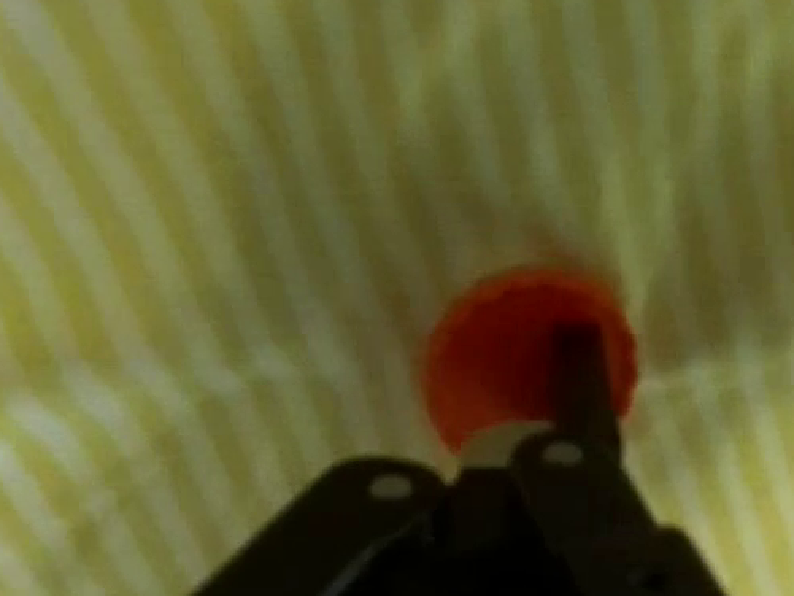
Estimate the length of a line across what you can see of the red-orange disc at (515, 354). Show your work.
Actual size: about 3.0 cm
Endpoints: (421, 375), (629, 329)
Size in the image = sqrt((629 - 421)^2 + (375 - 329)^2) = 213 px
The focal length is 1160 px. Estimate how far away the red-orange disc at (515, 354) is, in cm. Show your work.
Distance from the camera = focal length * actual size / size in the image = 1160 * 3.0 / 213 = 16.3 cm
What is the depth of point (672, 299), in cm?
16.9
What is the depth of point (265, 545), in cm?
10.9
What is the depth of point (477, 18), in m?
0.144
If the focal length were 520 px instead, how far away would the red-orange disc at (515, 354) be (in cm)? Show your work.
Distance from the camera = focal length * actual size / size in the image = 520 * 3.0 / 213 = 7.3 cm
